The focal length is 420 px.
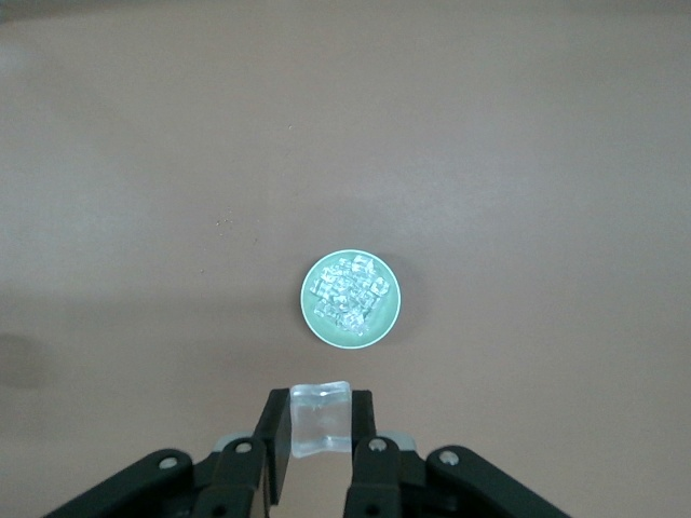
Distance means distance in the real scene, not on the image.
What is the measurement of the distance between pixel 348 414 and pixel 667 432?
689 millimetres

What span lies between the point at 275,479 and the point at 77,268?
0.639 metres

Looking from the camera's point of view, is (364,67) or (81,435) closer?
(364,67)

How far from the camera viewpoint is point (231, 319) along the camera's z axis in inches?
24.60

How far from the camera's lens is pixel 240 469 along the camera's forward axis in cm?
10.6

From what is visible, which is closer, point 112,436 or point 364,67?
point 364,67

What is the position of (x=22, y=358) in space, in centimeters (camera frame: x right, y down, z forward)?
(-50.4, 15.2, 64.0)

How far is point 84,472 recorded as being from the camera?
0.645m

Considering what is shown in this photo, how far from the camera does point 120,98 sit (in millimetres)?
616

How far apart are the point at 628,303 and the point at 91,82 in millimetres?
857

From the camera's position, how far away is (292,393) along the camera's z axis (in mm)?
153

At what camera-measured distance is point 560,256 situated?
60.3 centimetres

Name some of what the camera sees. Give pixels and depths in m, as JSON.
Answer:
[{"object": "bowl", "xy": [350, 300], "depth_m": 0.592}, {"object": "ice", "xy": [320, 419], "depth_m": 0.149}]

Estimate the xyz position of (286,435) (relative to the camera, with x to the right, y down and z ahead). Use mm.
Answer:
(-21, 60, 144)

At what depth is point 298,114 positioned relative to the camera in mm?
608

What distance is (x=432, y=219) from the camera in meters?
0.608

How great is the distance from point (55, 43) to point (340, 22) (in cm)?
42.5

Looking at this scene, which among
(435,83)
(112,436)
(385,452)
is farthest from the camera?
(112,436)
